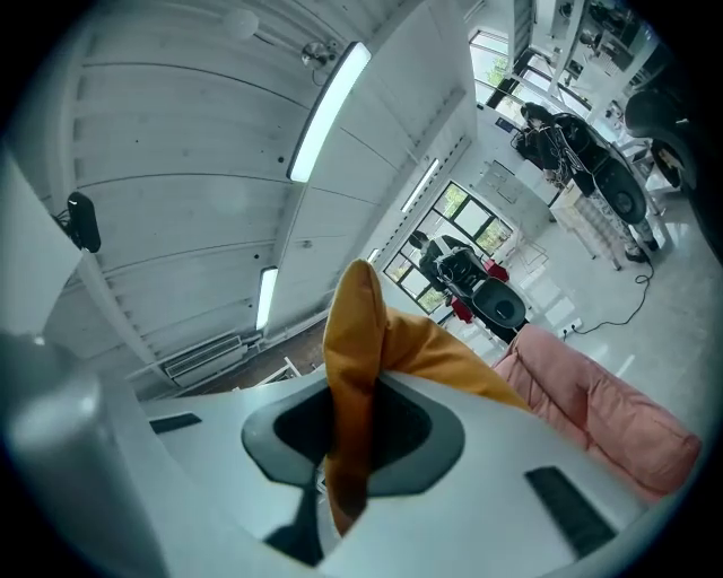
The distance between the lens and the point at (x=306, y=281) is 3.21m.
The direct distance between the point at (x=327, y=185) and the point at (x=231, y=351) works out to 2.85m.
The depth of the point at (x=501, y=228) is 3.56m.
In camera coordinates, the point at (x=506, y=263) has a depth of 3.26m.
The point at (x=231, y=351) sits 2.24m from the camera.
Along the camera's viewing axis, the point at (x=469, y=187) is 3.39m out.
